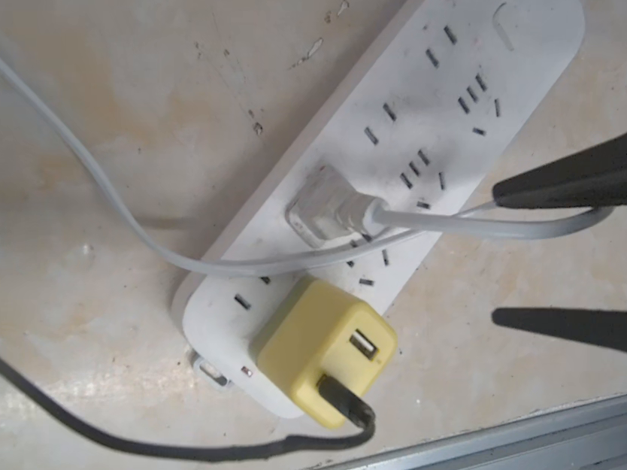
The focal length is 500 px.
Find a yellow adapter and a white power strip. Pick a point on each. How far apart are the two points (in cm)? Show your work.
Yellow adapter: pixel (325, 337), depth: about 17.7 cm
White power strip: pixel (426, 111), depth: about 22.5 cm
Difference in the image plane: about 10.1 cm
Depth difference = 22.5 - 17.7 = 4.8 cm
Total distance = sqrt(difference in the image plane^2 + depth difference^2) = sqrt(10.1^2 + 4.8^2) = 11.2 cm
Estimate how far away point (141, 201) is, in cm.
20.4
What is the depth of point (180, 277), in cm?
21.5
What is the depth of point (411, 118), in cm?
22.3
